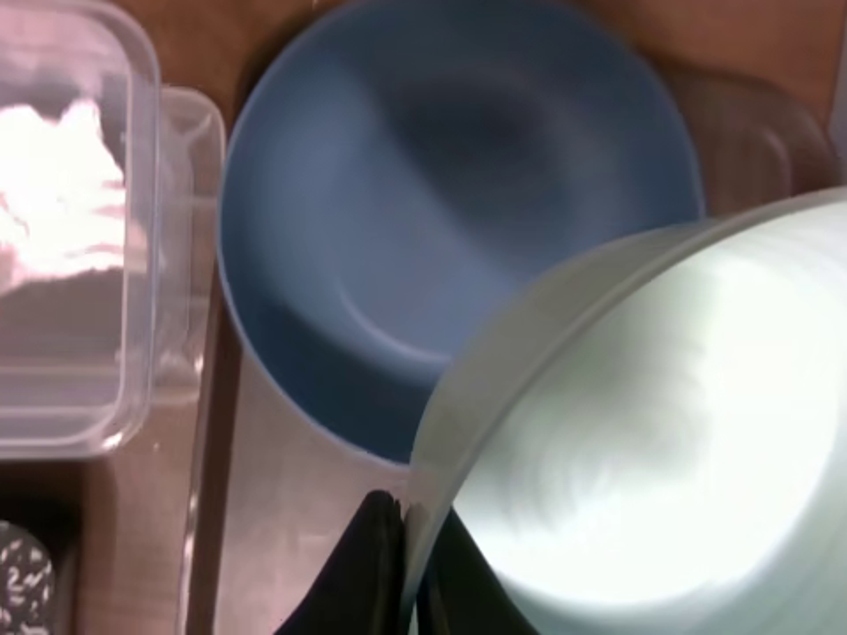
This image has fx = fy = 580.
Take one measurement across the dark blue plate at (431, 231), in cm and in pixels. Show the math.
Actual span ≈ 19.2 cm
Opposite edges: (248, 334), (607, 37)
Span in the image = √((607 − 248)² + (334 − 37)²) = 466 px
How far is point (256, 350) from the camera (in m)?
0.23
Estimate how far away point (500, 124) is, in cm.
27.4
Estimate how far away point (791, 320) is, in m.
0.11
